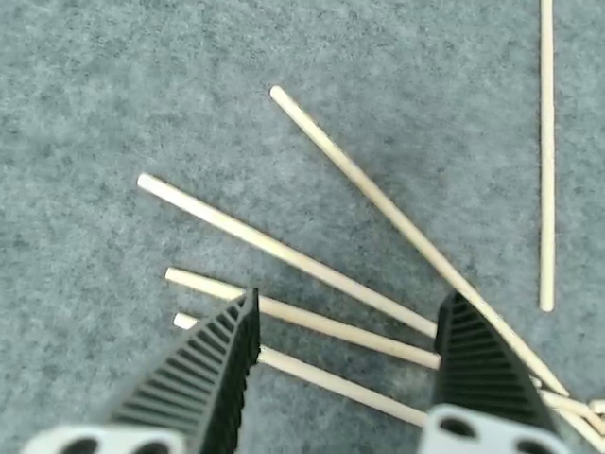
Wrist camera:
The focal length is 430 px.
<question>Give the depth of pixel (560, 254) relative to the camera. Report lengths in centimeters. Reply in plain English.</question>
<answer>I'd estimate 18.9 cm.</answer>
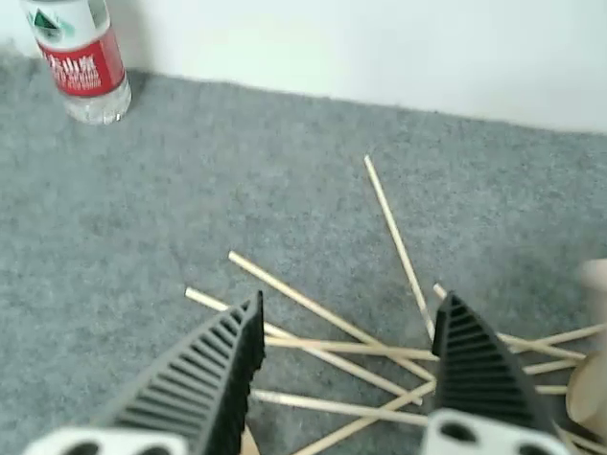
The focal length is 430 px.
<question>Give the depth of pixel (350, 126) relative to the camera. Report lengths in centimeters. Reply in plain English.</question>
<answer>I'd estimate 46.1 cm.</answer>
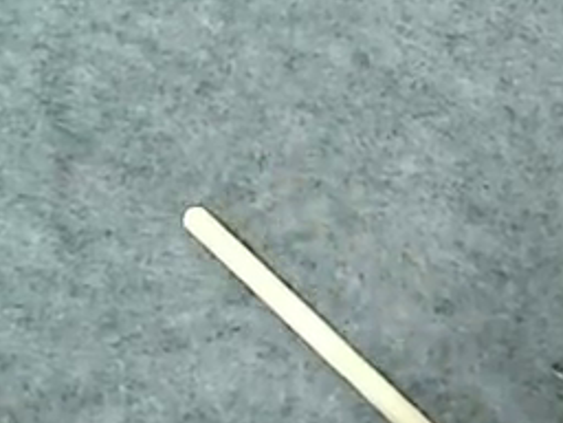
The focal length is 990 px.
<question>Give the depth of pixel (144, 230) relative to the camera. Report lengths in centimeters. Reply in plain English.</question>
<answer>I'd estimate 22.8 cm.</answer>
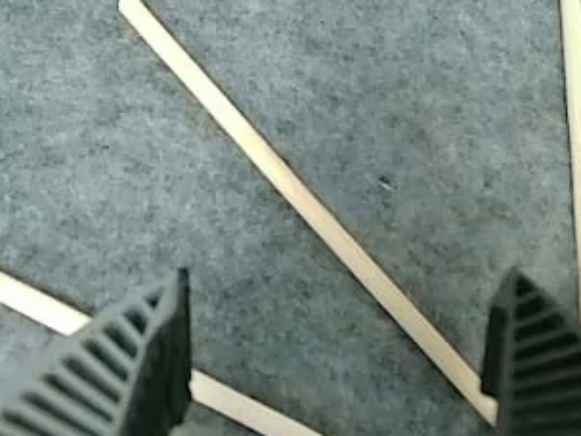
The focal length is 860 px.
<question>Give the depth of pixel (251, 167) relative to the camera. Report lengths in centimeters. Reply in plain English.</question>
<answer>I'd estimate 24.2 cm.</answer>
